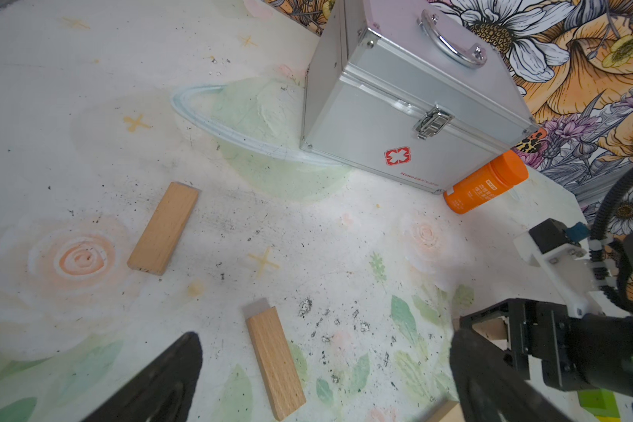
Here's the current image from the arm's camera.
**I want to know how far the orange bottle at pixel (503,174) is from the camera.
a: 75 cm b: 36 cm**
b

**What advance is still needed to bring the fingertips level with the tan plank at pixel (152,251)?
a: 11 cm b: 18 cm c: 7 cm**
a

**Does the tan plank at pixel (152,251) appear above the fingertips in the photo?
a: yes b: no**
a

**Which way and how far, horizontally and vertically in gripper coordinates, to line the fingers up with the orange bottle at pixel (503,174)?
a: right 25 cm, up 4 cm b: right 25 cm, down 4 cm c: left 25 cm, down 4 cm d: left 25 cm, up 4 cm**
b

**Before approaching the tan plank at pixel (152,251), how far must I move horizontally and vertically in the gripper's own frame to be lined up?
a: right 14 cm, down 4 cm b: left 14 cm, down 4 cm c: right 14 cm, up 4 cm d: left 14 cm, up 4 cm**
b

